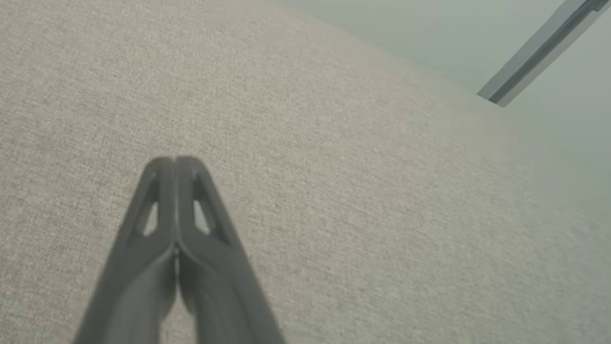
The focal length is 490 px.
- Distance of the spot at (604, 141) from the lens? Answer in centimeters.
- The camera is 101.4cm from the spot at (604, 141).
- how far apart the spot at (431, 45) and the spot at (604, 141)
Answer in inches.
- 15.6in
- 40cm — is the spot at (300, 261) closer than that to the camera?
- yes
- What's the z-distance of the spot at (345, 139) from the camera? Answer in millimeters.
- 321mm or so.
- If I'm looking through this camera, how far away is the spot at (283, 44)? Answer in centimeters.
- Close to 38.0cm.
